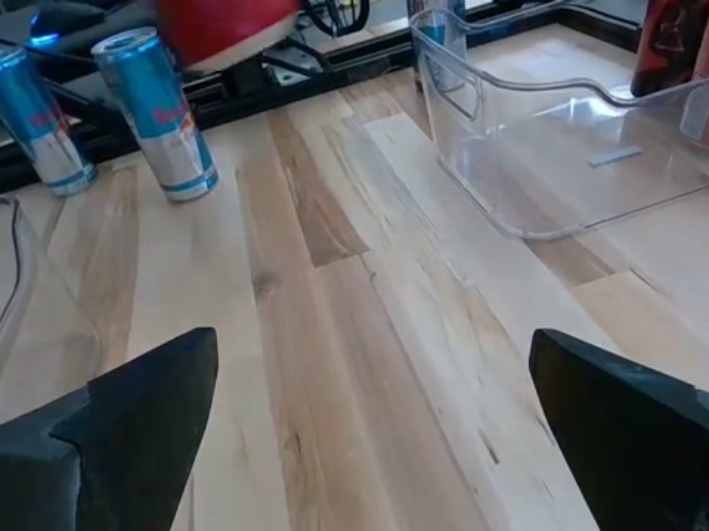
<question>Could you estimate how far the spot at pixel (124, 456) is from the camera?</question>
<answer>The depth is 0.066 meters.</answer>
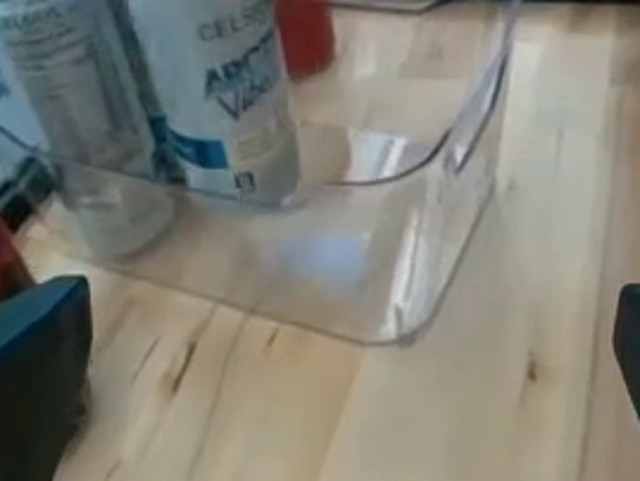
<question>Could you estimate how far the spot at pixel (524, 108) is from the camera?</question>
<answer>The depth is 0.471 meters.</answer>
